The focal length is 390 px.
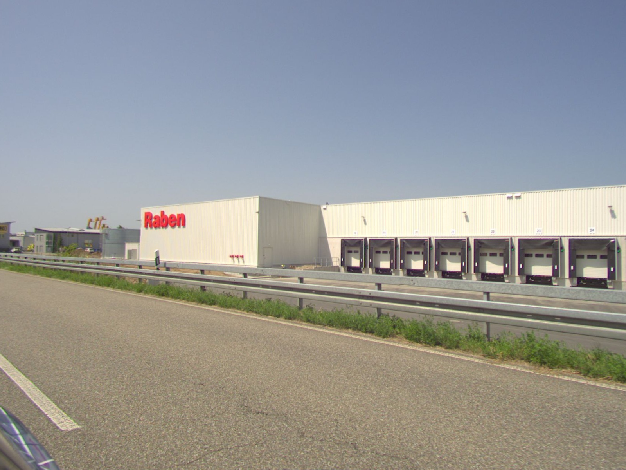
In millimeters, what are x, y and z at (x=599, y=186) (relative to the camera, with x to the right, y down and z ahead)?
(24330, -4009, 32489)

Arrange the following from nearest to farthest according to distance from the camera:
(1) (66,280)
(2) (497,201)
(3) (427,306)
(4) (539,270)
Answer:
1. (1) (66,280)
2. (3) (427,306)
3. (4) (539,270)
4. (2) (497,201)

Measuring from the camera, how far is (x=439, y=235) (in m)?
41.1

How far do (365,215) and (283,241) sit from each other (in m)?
10.3

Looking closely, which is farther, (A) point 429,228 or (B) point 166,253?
(B) point 166,253

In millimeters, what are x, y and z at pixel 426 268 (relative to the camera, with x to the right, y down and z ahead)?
(12047, 3478, 41152)

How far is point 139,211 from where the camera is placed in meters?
57.5

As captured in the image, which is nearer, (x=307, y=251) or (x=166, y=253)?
(x=307, y=251)

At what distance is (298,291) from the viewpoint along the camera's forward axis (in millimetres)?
28635

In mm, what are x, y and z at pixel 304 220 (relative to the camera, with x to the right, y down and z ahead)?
(-995, -1730, 48980)

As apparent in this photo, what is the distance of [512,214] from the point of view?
3671 cm

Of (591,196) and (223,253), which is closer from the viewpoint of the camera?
(591,196)

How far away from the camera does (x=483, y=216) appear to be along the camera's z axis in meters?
38.4

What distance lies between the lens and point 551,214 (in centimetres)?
3469

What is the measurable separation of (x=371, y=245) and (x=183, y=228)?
24476 millimetres

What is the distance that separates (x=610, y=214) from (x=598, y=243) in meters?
2.60

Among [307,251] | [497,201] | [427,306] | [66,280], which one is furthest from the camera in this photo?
[307,251]

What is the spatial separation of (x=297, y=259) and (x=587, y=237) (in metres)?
29.6

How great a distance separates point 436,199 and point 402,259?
736 cm

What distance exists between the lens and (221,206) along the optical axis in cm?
4664

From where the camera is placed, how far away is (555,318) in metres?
17.8

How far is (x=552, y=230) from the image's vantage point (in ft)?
114

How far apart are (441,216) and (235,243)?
23.0 metres
